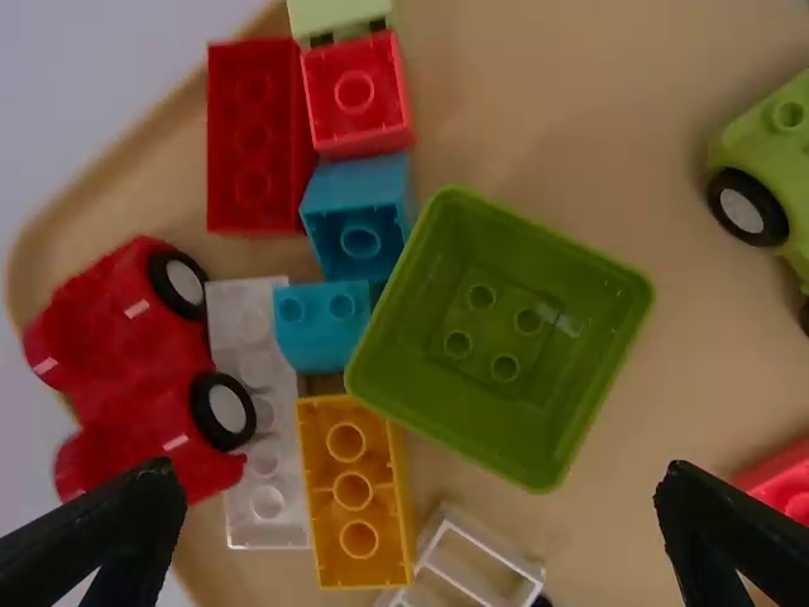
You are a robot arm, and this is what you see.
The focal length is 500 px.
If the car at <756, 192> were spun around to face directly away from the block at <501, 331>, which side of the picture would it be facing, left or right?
Right
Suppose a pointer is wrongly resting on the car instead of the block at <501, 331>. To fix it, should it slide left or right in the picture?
Left
